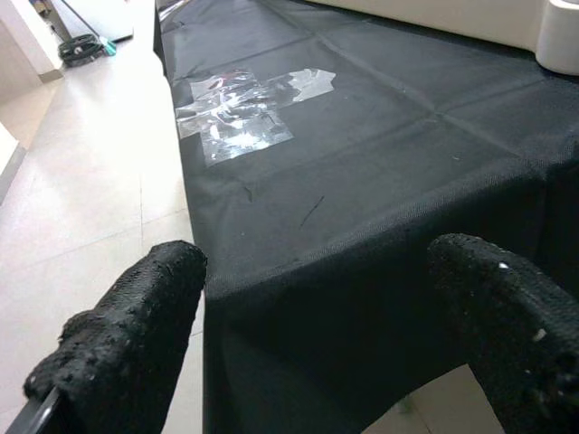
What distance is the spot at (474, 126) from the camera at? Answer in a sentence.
The z-distance from the camera to the spot at (474, 126) is 20.8 cm.

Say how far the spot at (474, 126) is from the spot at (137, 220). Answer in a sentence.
The straight-line distance between the spot at (474, 126) and the spot at (137, 220) is 141.1 cm.

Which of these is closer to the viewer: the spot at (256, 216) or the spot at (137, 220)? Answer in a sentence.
Of the spot at (256, 216) and the spot at (137, 220), the one in front from the camera's view is the spot at (256, 216).

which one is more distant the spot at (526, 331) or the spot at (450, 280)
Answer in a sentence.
In this photo, of the spot at (526, 331) and the spot at (450, 280), the more distant one is the spot at (450, 280).

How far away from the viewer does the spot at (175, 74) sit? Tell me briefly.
The depth of the spot at (175, 74) is 38.6 cm.

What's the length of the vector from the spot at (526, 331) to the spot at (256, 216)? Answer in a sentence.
The spot at (526, 331) and the spot at (256, 216) are 14.0 cm apart.

